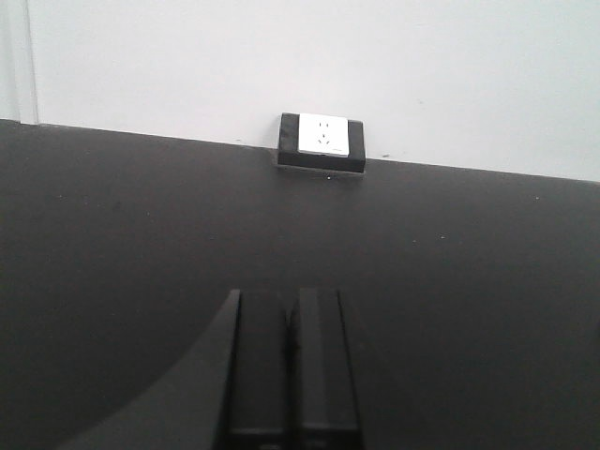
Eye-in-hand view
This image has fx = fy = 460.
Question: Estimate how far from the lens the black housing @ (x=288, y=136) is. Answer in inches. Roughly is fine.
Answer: 30 inches.

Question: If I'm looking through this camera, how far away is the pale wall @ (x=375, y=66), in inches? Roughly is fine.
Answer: 31 inches.

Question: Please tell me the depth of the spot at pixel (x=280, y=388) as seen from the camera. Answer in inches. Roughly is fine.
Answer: 3 inches.

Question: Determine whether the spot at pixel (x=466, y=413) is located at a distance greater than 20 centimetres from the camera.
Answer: Yep.

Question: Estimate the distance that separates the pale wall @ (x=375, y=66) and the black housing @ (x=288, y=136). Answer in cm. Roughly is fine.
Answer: 19 centimetres.

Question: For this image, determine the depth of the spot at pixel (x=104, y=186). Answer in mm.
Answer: 599 millimetres.

